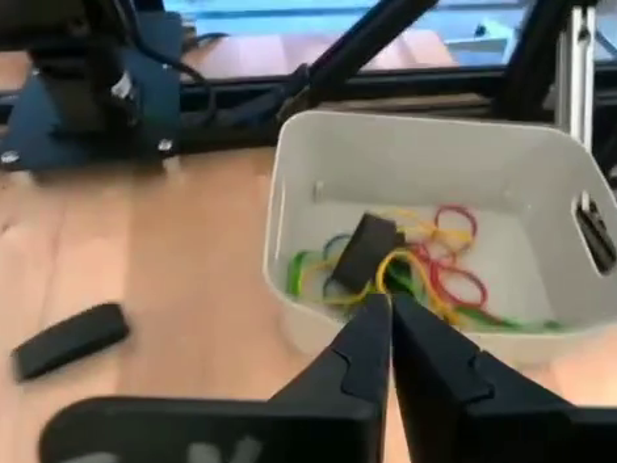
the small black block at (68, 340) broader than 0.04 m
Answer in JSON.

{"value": false}

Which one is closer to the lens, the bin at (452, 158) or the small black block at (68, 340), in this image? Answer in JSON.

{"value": "small black block"}

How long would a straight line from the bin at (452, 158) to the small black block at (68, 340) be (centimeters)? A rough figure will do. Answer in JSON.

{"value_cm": 27}

